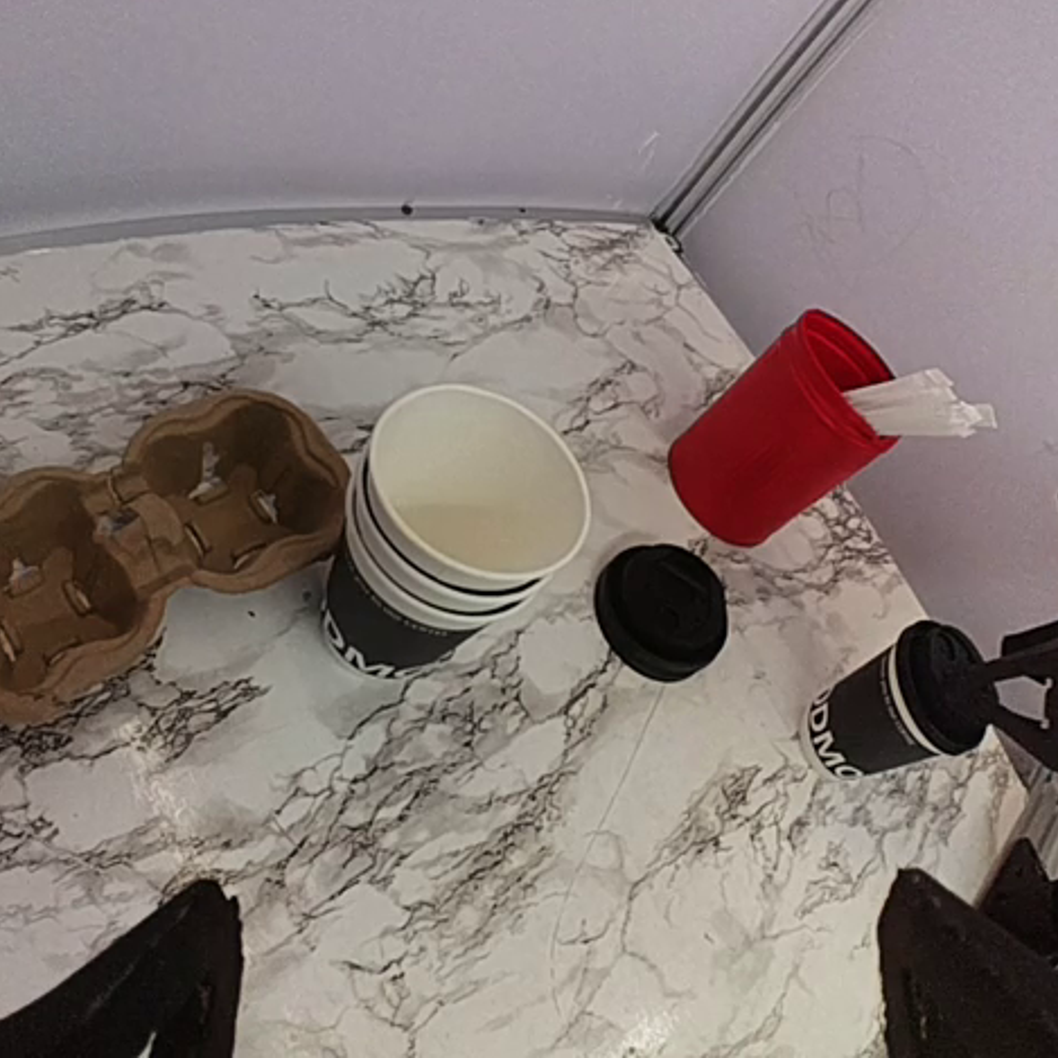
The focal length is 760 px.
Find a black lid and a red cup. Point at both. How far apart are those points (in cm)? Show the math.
Black lid: pixel (659, 596), depth ≈ 46.1 cm
Red cup: pixel (779, 438), depth ≈ 48.5 cm
Difference across the image ≈ 13.1 cm
Depth difference = 48.5 - 46.1 = 2.4 cm
Straight-line distance = √(difference across the image² + depth difference²) = √(13.1² + 2.4²) = 13.3 cm
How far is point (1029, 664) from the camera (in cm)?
33.5
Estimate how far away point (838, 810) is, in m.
0.477
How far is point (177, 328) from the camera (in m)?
0.418
